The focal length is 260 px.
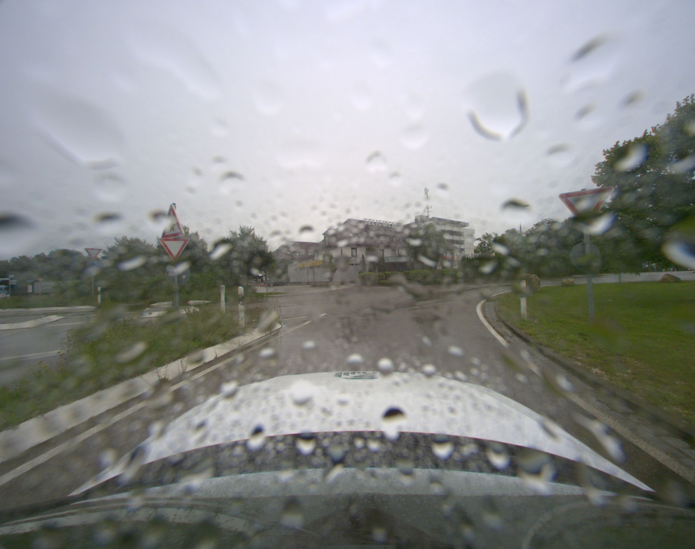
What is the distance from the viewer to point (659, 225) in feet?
24.3

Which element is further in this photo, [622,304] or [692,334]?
[622,304]

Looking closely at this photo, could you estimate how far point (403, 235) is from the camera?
5365 centimetres

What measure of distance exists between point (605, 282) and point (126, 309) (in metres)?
32.8

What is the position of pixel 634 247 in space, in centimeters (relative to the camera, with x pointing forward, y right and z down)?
(757, 822, -74)

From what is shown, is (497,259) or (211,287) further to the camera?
(497,259)

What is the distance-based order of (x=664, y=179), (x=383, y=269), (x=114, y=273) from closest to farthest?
1. (x=664, y=179)
2. (x=114, y=273)
3. (x=383, y=269)

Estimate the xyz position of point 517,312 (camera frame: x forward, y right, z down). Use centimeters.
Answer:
(785, 497, 118)

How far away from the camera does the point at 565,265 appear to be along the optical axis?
107ft

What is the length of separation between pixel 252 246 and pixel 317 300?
1130 cm

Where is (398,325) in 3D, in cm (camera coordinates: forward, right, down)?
(729, 129, 145)

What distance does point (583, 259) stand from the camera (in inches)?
370

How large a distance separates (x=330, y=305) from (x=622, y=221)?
33.9 feet

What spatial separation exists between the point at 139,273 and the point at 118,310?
8989 mm

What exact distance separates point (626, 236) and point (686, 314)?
2294 millimetres

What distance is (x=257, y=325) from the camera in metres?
7.17

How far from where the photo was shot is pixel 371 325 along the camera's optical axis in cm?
745

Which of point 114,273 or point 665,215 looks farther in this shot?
point 114,273

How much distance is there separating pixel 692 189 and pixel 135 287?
102ft

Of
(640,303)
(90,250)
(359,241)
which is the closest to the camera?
(640,303)

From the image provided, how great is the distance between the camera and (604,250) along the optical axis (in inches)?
355

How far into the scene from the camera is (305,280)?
4801 cm

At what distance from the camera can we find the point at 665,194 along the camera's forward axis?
741 centimetres
